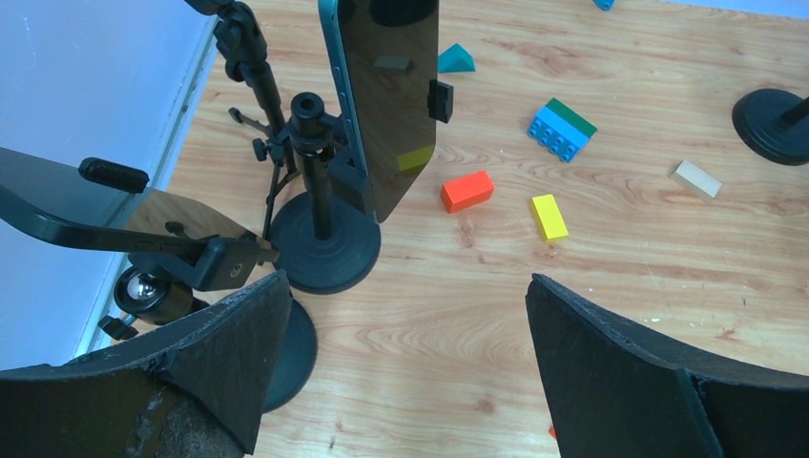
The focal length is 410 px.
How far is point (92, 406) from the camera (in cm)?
5.6
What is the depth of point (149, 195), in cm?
21.4
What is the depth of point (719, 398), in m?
0.058
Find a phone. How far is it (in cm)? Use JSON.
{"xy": [380, 32], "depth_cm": 15.8}
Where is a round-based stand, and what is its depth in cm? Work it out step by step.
Location: (327, 264)
Edges: (275, 217), (366, 274)
Size in pixels = √((366 − 275)² + (274 − 217)²) = 107 px
Actual size ≈ 10.9 cm
Distance from the camera = focal length × actual size / size in pixels = 410 × 10.9 / 107 = 41.8 cm
